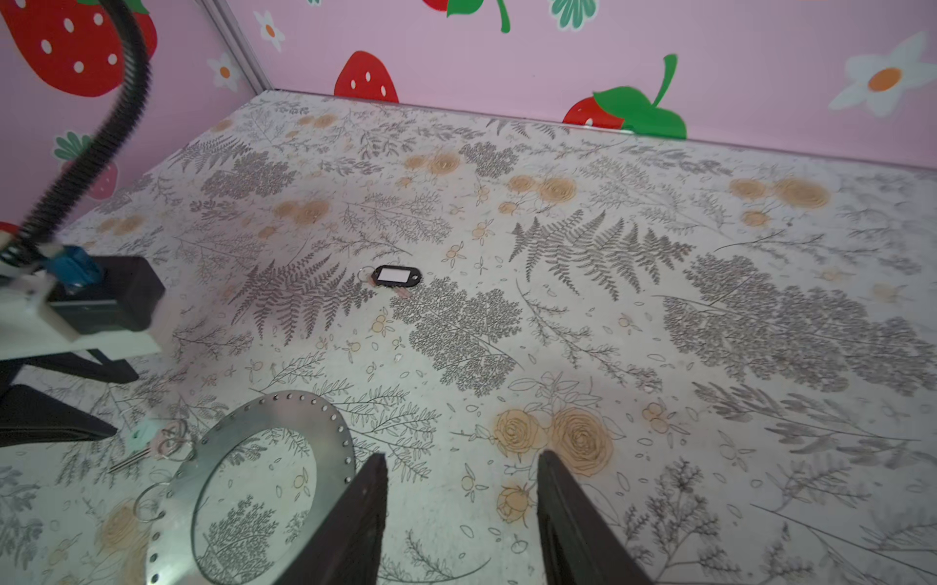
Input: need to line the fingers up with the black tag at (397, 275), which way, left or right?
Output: left
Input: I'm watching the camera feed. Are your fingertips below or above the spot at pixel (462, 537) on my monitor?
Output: above
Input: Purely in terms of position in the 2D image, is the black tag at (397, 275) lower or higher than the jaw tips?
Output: higher
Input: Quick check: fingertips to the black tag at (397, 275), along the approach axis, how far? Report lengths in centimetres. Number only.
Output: 22.5
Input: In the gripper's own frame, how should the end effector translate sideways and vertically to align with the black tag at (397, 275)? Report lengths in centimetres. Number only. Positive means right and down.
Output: -6.0, 4.7
